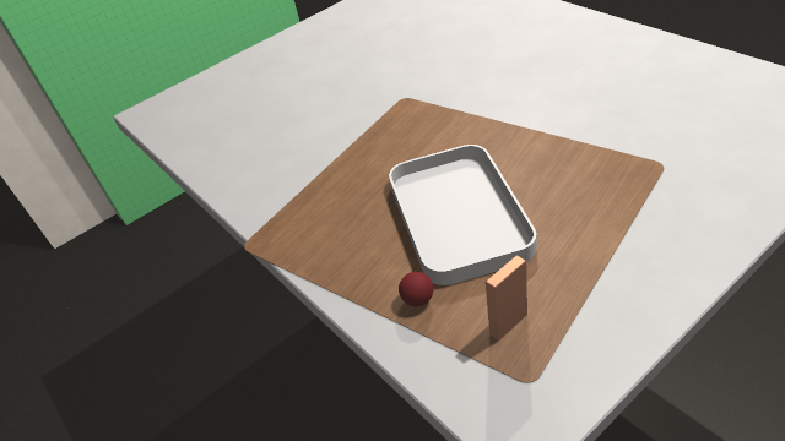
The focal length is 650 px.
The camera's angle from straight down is 47 deg.
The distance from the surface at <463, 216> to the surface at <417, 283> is 154 mm.
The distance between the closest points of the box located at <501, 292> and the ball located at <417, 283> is 76 mm.
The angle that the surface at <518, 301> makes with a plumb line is 0 deg.
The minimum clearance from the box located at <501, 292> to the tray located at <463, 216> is 61 mm.
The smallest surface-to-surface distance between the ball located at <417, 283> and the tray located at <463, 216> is 10 mm.
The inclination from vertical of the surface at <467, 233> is 90 deg.
